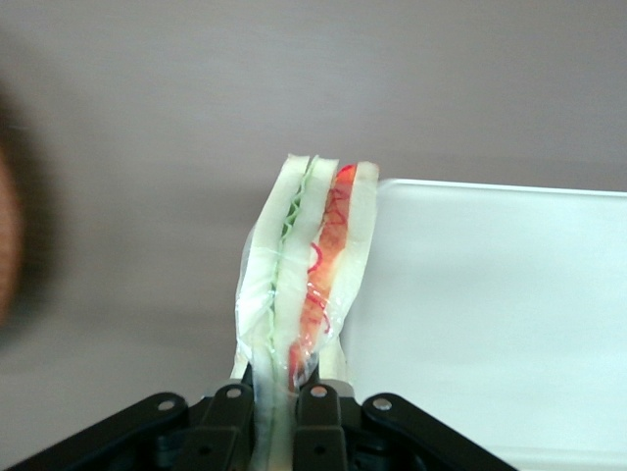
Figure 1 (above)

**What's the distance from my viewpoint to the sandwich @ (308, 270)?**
Roughly 0.135 m from the viewpoint.

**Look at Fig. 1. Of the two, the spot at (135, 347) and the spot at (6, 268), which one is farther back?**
The spot at (135, 347) lies farther out.

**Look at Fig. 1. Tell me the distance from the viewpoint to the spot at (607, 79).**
The spot at (607, 79) sits about 0.277 m away.

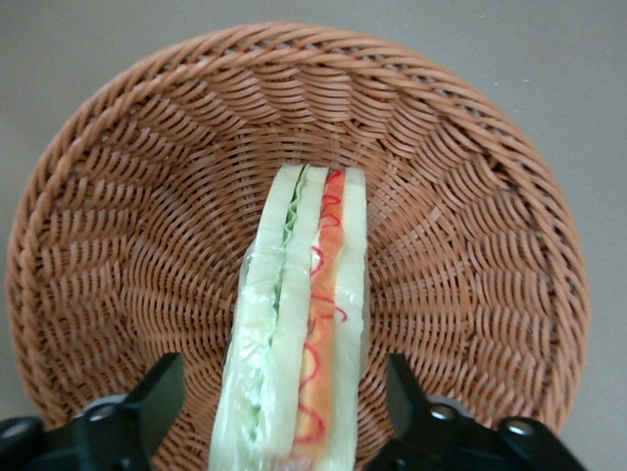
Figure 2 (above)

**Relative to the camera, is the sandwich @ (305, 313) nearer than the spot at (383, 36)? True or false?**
True.

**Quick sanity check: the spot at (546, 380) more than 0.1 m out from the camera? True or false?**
True.

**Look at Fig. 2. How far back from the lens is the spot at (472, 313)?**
Roughly 0.226 m from the viewpoint.

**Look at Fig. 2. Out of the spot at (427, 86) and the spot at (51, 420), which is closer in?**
The spot at (427, 86) is closest.

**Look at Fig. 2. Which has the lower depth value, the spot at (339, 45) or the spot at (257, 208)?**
The spot at (339, 45).

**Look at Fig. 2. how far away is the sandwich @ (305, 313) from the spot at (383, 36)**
~0.161 m

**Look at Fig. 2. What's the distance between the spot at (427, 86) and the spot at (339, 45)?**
It's about 0.041 m.

